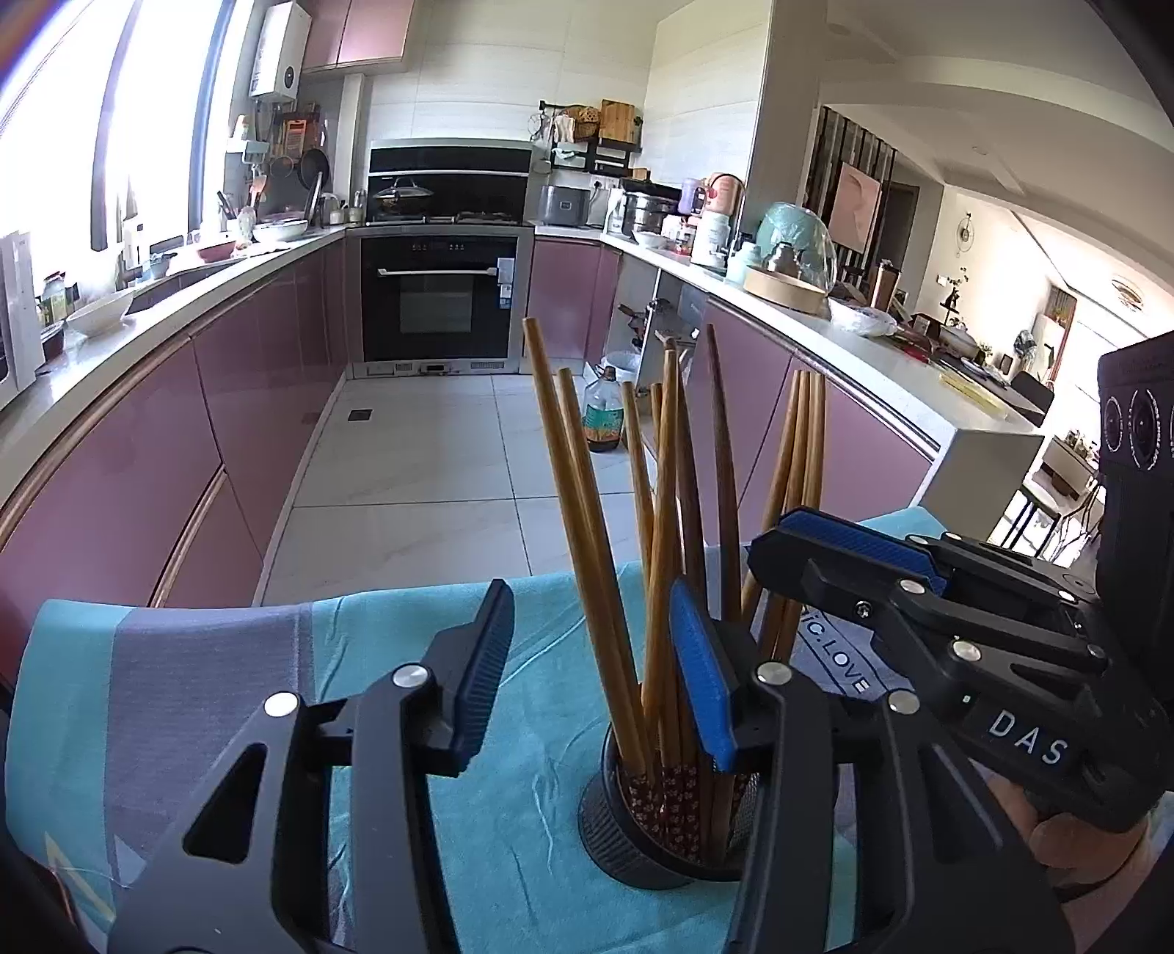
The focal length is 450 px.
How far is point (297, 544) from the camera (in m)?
1.15
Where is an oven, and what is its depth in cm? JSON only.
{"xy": [442, 289], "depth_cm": 193.9}
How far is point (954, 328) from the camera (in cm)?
165.1
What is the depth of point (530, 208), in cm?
216.6
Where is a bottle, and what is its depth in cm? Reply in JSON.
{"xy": [601, 398], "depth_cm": 172.9}
